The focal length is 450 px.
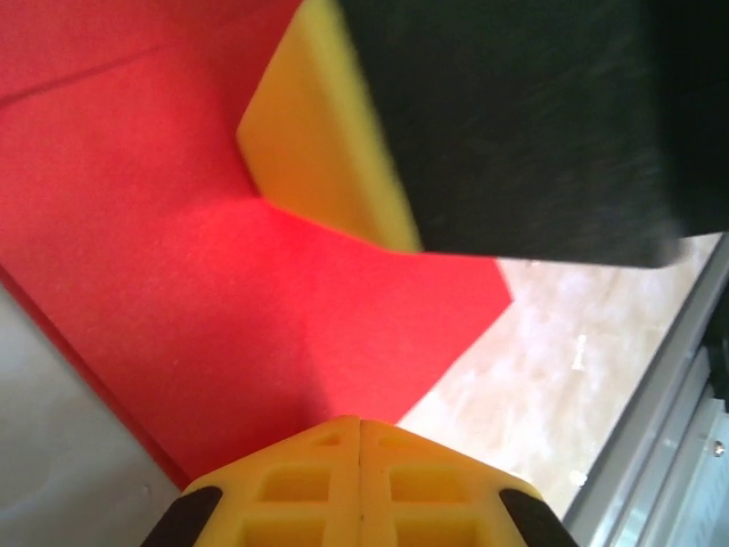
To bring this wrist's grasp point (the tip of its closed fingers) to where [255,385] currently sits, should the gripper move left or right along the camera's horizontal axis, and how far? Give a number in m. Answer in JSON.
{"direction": "left", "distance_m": 0.021}

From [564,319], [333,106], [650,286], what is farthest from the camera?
[650,286]

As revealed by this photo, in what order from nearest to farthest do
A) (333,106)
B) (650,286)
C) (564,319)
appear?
(333,106) < (564,319) < (650,286)

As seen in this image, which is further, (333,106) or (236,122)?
(236,122)

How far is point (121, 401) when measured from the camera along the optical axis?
0.247ft

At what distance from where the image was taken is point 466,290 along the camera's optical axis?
130mm

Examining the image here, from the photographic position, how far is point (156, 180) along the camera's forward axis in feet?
0.254

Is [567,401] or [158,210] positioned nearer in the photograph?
[158,210]

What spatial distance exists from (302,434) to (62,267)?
4.9 cm

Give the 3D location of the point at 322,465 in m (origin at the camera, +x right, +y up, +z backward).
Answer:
(-0.005, -0.030, -0.071)

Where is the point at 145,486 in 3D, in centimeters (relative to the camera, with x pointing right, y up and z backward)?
(-3.8, -3.7, -7.9)

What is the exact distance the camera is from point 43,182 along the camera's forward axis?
68mm

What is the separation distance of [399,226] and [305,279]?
4.3cm

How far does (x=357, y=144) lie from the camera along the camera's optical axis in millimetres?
55

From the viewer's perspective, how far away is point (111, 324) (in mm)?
74

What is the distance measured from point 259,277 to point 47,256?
3.6 cm

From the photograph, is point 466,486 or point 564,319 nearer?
point 466,486

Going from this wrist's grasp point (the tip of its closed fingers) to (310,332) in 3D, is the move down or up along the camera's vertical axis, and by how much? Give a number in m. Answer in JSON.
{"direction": "up", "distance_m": 0.022}

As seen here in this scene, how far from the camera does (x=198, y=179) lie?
0.268 ft

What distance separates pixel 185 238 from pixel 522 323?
0.112 m

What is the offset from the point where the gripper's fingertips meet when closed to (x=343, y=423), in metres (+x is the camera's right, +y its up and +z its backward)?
(-0.003, 0.006, 0.007)

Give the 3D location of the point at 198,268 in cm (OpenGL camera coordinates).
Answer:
(-2.9, 0.2, -8.2)

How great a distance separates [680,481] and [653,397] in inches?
2.63

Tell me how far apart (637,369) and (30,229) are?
238 millimetres

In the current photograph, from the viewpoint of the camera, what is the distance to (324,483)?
0.234 feet

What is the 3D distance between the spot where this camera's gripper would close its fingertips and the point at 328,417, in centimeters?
1.1

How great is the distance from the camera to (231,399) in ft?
0.286
